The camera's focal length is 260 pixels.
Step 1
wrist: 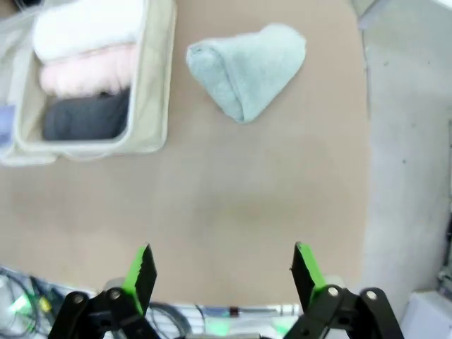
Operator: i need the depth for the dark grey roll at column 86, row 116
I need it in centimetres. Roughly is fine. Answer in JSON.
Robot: {"result_cm": 34}
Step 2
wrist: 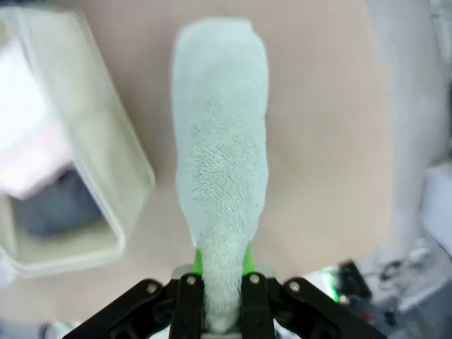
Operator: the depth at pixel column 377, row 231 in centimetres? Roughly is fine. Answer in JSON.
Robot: {"result_cm": 43}
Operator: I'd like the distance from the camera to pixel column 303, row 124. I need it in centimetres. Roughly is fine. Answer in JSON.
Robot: {"result_cm": 33}
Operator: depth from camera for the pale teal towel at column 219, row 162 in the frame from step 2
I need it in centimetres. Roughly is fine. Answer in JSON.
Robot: {"result_cm": 13}
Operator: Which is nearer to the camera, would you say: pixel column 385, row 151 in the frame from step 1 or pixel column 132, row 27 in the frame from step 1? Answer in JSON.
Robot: {"result": "pixel column 132, row 27 in the frame from step 1"}
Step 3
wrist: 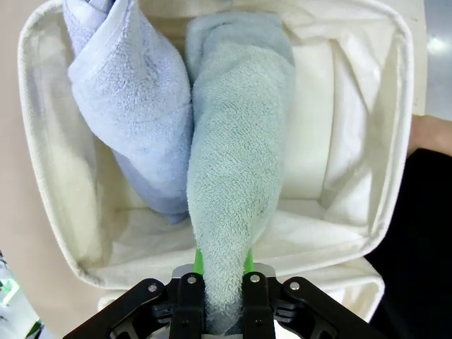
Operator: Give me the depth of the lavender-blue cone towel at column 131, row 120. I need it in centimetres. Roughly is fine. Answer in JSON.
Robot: {"result_cm": 16}
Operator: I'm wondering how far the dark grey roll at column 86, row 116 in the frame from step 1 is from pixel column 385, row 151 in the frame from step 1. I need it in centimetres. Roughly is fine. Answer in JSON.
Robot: {"result_cm": 148}
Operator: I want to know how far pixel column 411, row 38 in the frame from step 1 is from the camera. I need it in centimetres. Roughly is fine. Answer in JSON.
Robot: {"result_cm": 125}
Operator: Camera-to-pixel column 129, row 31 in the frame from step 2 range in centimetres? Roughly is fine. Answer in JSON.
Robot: {"result_cm": 26}
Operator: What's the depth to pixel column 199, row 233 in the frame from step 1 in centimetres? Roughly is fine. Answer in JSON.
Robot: {"result_cm": 43}
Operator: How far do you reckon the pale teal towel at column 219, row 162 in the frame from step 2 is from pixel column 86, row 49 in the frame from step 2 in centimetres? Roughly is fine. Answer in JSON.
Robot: {"result_cm": 23}
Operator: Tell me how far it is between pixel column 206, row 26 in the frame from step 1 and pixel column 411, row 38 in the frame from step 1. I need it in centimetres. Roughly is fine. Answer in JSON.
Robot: {"result_cm": 170}
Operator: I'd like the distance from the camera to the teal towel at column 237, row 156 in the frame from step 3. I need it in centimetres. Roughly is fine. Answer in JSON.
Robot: {"result_cm": 13}
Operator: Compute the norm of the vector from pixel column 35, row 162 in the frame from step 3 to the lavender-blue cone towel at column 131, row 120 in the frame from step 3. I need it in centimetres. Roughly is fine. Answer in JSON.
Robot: {"result_cm": 7}
